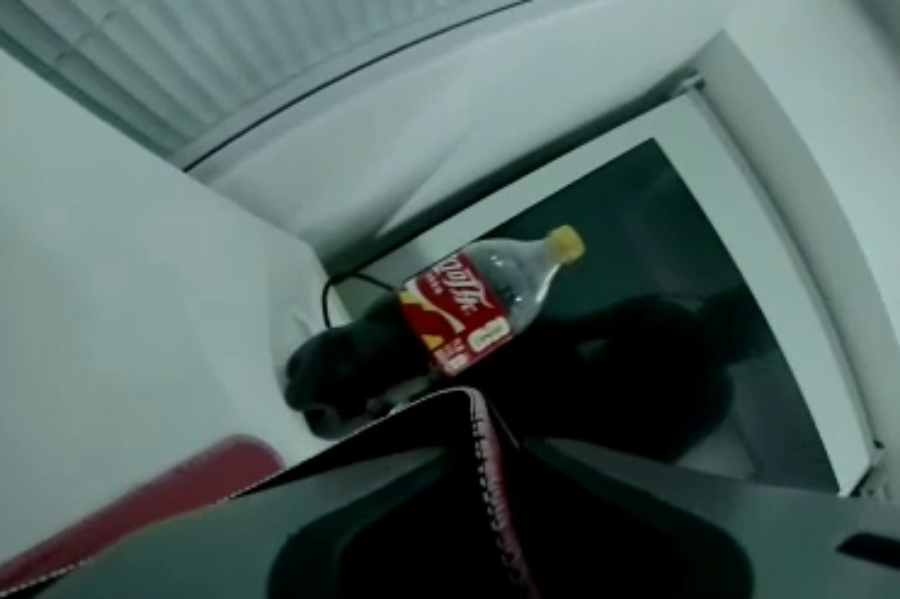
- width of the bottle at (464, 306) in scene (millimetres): 73
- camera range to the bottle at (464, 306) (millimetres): 240
